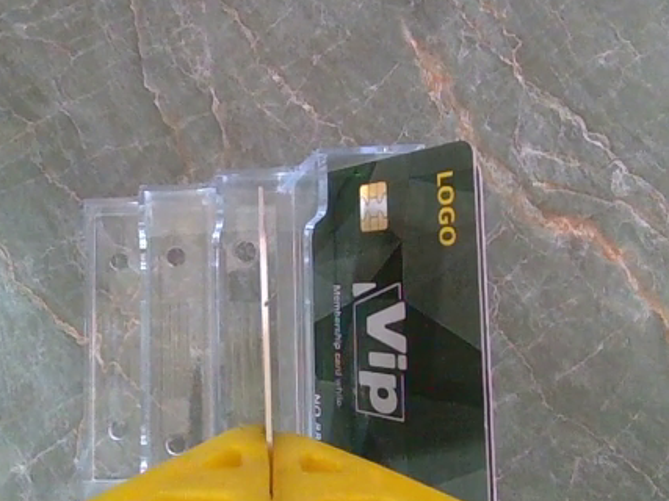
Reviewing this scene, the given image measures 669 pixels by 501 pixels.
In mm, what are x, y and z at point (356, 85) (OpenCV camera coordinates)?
(8, -64, 235)

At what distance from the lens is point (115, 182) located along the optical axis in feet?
0.736

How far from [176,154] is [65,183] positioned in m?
0.044

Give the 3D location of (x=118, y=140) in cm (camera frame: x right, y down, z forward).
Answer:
(-8.2, -4.2, 22.5)

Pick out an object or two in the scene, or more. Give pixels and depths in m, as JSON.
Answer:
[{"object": "dark card", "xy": [405, 315], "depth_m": 0.132}]

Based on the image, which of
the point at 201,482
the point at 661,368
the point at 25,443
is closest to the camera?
the point at 201,482

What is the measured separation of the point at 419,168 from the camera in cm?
12.7

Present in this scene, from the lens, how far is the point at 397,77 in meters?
0.237

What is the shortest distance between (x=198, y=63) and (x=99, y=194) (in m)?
0.063

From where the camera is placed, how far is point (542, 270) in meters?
0.238

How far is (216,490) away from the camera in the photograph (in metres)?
0.071

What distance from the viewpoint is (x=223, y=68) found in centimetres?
23.1

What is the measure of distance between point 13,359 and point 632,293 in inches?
9.15

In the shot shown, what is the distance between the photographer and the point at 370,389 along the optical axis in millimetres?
142

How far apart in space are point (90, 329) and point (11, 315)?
30 millimetres

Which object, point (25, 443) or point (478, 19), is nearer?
point (25, 443)

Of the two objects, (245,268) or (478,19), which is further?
(478,19)

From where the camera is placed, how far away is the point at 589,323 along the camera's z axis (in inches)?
9.38
